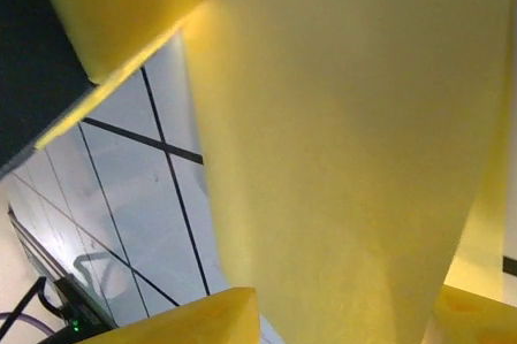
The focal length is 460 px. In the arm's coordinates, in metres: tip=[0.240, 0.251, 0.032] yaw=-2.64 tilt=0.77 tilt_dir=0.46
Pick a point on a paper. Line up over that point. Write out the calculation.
Paper: pixel (346, 114)
Where the gripper would land: (389, 262)
Gap right in the picture ≈ -0.013 m
Gap up in the picture ≈ 0.034 m
Picture right, in the arm's axes = (cos(yaw), sin(yaw)) = (cos(-2.64), sin(-2.64)) = (-0.877, -0.481)
Picture up, in the arm's axes = (-sin(yaw), cos(yaw)) = (0.481, -0.877)
Move = gap right × picture right + gap up × picture up = -0.013 × (-0.877, -0.481) + 0.034 × (0.481, -0.877) = (0.028, -0.024) m
Target = tip + move = (0.240, 0.251) + (0.028, -0.024) = (0.268, 0.227) m
Distance to move = √(0.028² + (-0.024)²) = 0.037 m
Lined up already (within 0.02 m)? 0.037 ≥ 0.02, so no
